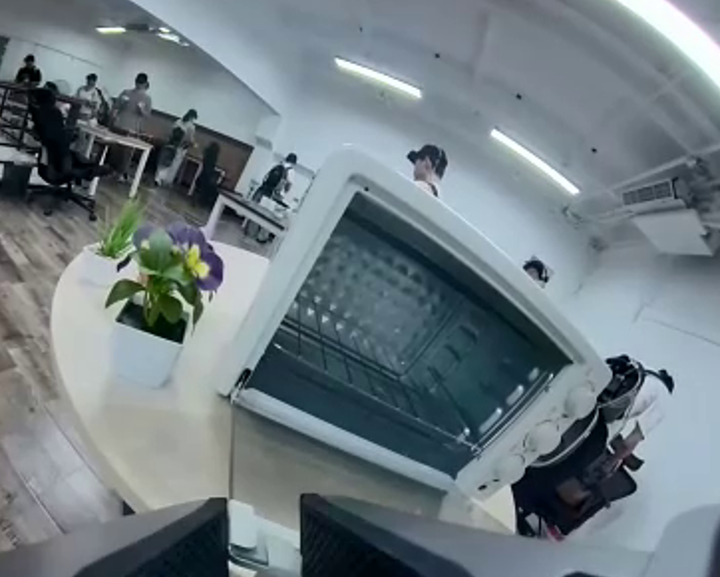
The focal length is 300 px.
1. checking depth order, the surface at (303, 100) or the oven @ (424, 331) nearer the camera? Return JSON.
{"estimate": "oven @ (424, 331)"}
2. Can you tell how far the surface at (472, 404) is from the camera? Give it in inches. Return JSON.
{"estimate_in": 16.7}
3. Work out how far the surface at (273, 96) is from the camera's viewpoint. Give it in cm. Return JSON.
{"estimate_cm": 460.3}
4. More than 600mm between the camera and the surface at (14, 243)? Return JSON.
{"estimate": true}
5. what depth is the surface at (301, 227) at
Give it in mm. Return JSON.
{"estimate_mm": 230}
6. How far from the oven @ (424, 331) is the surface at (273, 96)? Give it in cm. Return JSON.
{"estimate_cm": 538.5}
